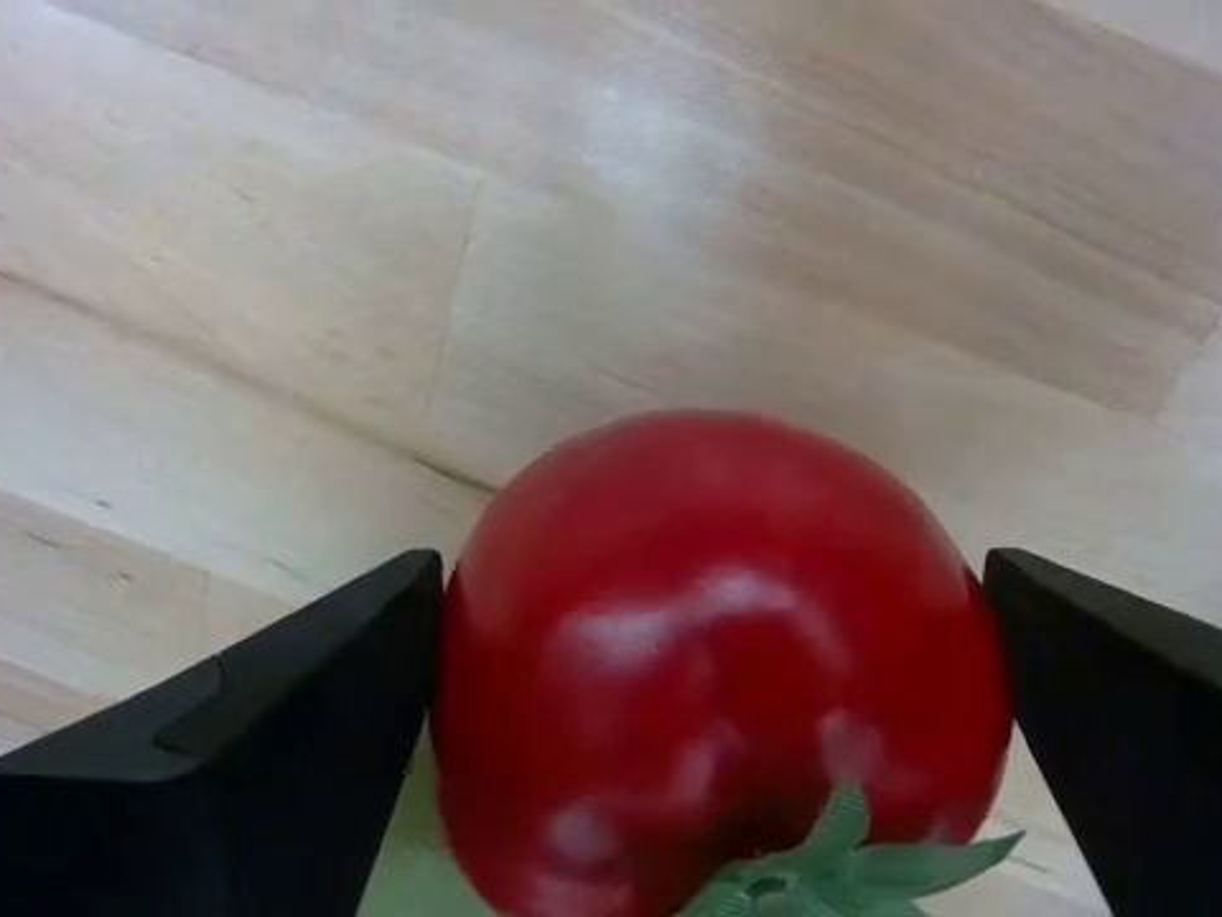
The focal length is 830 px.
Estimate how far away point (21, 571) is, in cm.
17.0
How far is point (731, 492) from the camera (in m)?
0.084
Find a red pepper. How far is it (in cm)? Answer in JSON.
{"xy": [721, 666], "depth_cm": 7.7}
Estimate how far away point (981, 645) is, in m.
0.087
